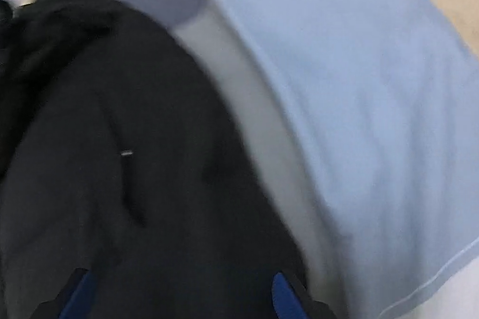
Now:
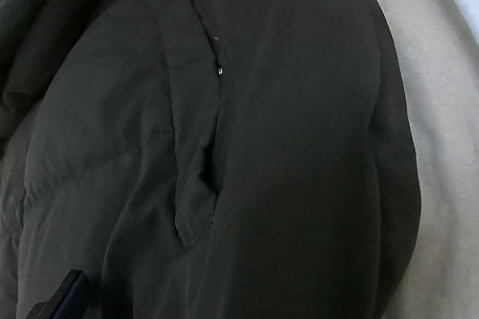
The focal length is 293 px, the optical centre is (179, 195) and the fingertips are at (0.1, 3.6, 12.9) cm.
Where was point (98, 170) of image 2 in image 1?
[51, 232]
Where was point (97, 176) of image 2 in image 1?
[52, 237]
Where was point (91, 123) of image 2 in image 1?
[46, 193]
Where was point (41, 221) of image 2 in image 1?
[19, 275]
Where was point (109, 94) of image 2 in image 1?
[54, 172]
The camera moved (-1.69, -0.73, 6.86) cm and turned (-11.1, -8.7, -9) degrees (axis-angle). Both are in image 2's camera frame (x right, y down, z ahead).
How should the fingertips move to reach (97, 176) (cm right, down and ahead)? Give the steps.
In image 1: (52, 237)
Lens distortion: too large to triangulate
Estimated depth: about 15.8 cm
Right of the camera: about -4.6 cm
Down from the camera: about -1.1 cm
Offset = (right, down, depth) - fingertips = (-4.6, -1.1, 15.8) - (0.1, 3.6, 12.9) = (-4.7, -4.7, 2.9) cm
Between the fingers? no
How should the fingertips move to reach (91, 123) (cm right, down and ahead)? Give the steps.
In image 1: (46, 193)
Lens distortion: too large to triangulate
Estimated depth: about 17.0 cm
Right of the camera: about -5.4 cm
Down from the camera: about -4.5 cm
Offset = (right, down, depth) - fingertips = (-5.4, -4.5, 17.0) - (0.1, 3.6, 12.9) = (-5.5, -8.1, 4.1) cm
Between the fingers? no
